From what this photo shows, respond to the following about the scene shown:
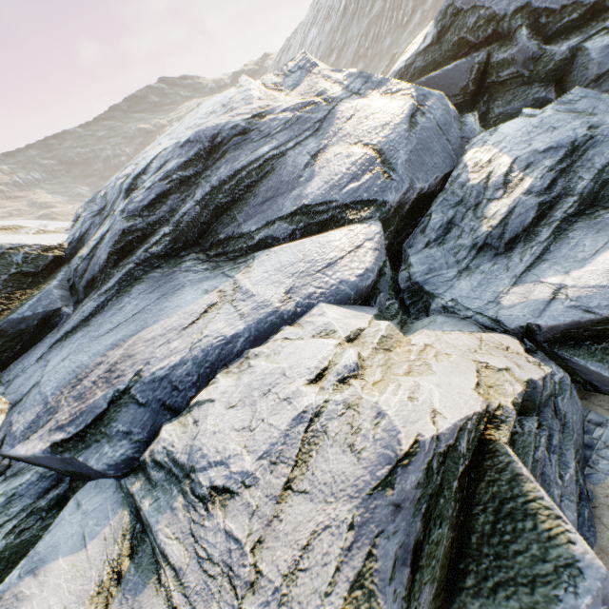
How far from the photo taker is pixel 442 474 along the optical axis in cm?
251

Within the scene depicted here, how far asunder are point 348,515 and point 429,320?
461cm

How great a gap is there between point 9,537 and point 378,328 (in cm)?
787

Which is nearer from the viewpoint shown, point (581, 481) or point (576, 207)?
point (581, 481)

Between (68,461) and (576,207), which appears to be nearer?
(68,461)

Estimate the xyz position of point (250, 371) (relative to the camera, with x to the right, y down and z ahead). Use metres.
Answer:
(-0.79, 0.99, 4.50)

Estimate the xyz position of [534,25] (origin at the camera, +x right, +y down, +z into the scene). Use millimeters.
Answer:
(7270, -8835, 9633)

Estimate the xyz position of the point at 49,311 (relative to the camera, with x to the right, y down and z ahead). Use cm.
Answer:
(-803, 22, 957)

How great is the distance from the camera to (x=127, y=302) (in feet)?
27.9

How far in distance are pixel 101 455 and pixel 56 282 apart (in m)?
7.77

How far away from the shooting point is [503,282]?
592 cm

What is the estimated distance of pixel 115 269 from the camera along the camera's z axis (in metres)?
9.34

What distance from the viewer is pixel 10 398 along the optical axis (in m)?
8.05

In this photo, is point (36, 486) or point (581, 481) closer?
point (581, 481)

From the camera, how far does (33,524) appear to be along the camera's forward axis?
239 inches

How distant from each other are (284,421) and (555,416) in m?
3.85

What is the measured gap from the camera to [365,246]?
5816 millimetres

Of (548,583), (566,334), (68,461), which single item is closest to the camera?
(548,583)

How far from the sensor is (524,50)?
9.70 metres

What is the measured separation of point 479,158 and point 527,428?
6983 mm

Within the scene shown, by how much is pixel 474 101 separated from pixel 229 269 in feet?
38.4

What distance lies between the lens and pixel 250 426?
352 centimetres

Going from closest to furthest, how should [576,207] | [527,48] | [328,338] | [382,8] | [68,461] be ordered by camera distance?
1. [328,338]
2. [68,461]
3. [576,207]
4. [527,48]
5. [382,8]
